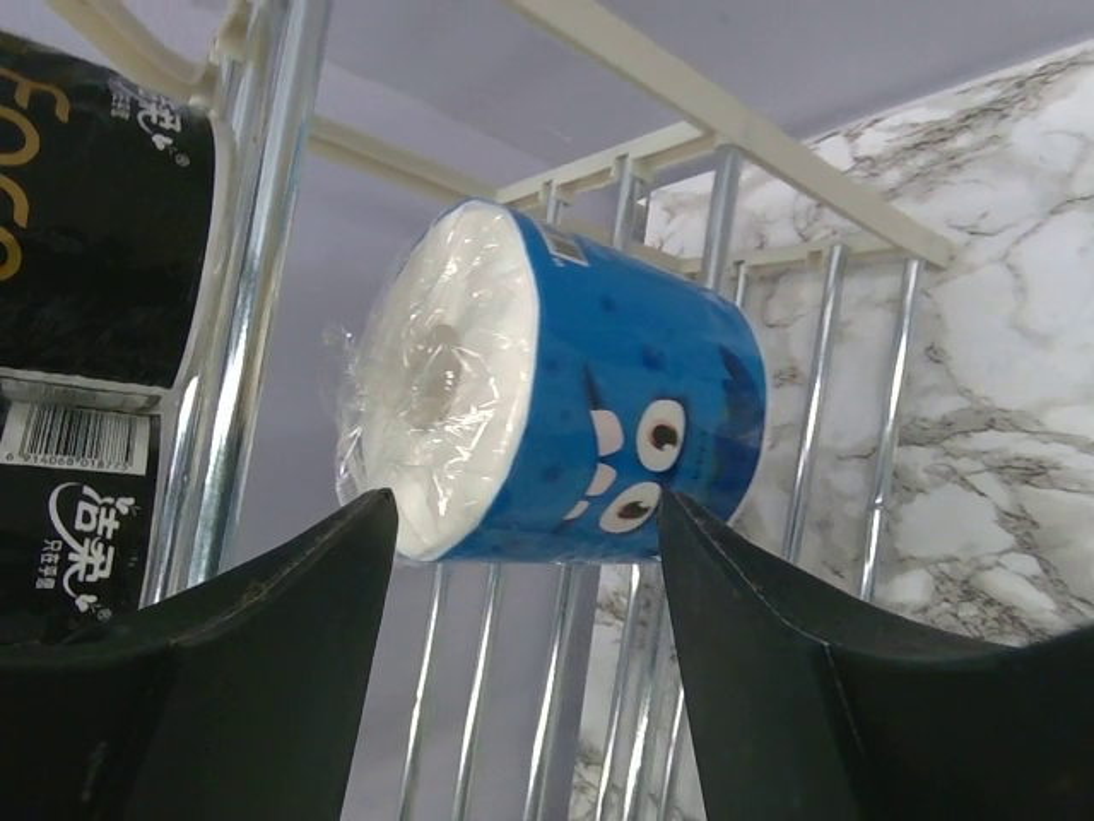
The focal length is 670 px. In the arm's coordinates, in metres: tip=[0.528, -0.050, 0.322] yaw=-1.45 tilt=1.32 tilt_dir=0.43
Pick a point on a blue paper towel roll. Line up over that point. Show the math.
Blue paper towel roll: at (541, 380)
Going straight down, the gripper lands at: (1007, 566)
Gap right in the image ≈ -0.005 m
Gap up in the image ≈ 0.033 m
Image right, in the arm's axes = (cos(yaw), sin(yaw)) = (cos(-1.45), sin(-1.45)) = (0.121, -0.993)
Image up, in the arm's axes = (-sin(yaw), cos(yaw)) = (0.993, 0.121)
Move = gap right × image right + gap up × image up = -0.005 × (0.121, -0.993) + 0.033 × (0.993, 0.121) = (0.032, 0.009) m
Target = tip + move = (0.528, -0.050) + (0.032, 0.009) = (0.560, -0.041) m
Distance to move = √(0.032² + 0.009²) = 0.033 m
Lined up before moving (within 0.02 m)? 0.033 ≥ 0.02, so no
